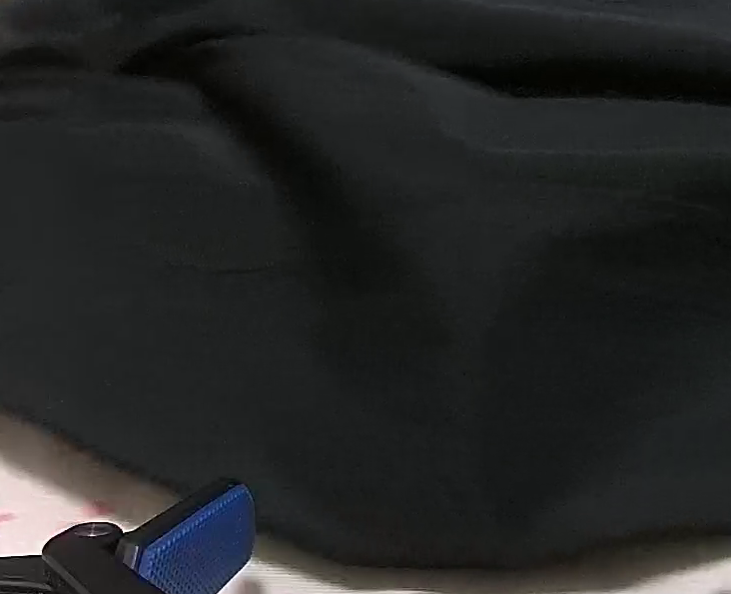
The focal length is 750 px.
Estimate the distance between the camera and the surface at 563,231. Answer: I'd estimate 18.0 cm.
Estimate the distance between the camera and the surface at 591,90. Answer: I'd estimate 27.3 cm.
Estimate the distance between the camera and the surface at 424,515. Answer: I'd estimate 15.6 cm.
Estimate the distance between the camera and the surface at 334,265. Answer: I'd estimate 21.0 cm.
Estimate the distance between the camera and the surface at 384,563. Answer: I'd estimate 15.5 cm.
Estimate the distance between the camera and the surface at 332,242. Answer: I'd estimate 21.3 cm.
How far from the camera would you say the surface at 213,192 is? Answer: Roughly 24.6 cm.
